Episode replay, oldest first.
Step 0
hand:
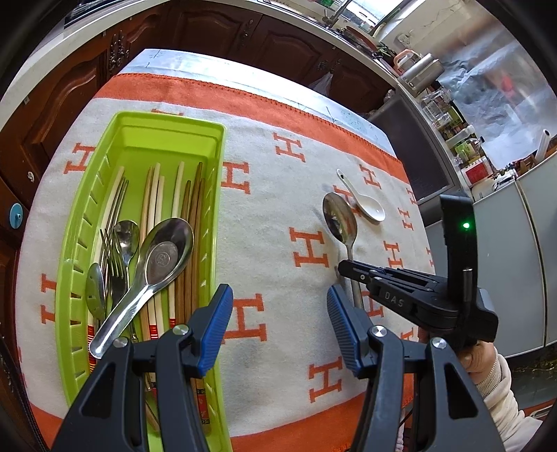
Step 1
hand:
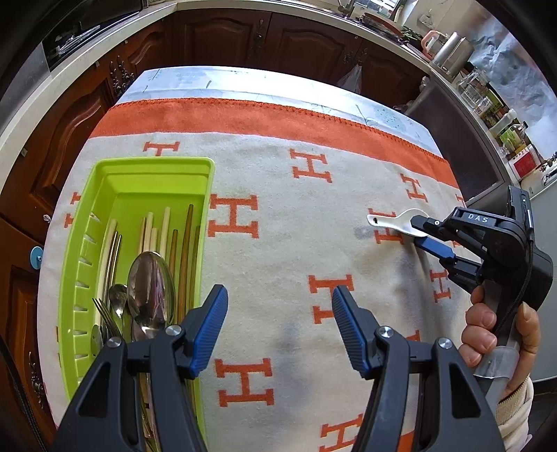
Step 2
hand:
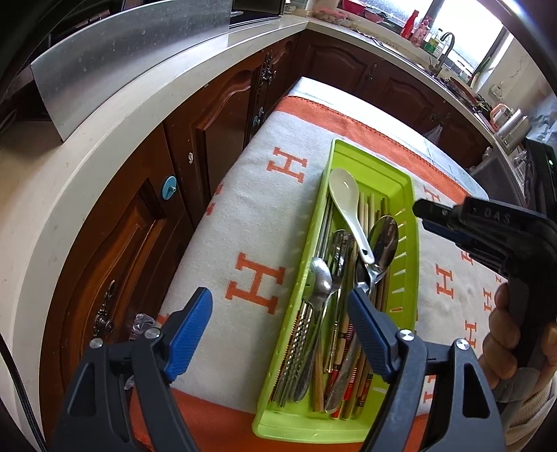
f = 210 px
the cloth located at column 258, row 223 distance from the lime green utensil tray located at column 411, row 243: 16.7 cm
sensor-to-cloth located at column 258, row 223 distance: 21.6 cm
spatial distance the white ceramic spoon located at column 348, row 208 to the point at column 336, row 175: 4.6 cm
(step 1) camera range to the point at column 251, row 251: 18.8 cm
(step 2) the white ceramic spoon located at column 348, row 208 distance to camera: 22.8 cm
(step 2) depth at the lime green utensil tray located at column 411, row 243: 19.9 cm
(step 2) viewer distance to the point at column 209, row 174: 44.1 cm
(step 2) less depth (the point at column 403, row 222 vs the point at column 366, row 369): The point at column 366, row 369
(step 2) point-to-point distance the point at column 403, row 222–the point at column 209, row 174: 38.8 cm
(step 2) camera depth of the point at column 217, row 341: 16.2 cm
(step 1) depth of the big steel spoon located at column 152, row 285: 12.7 cm
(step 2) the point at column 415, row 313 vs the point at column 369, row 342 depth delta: 7.9 cm
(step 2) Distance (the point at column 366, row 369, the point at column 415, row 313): 7.2 cm
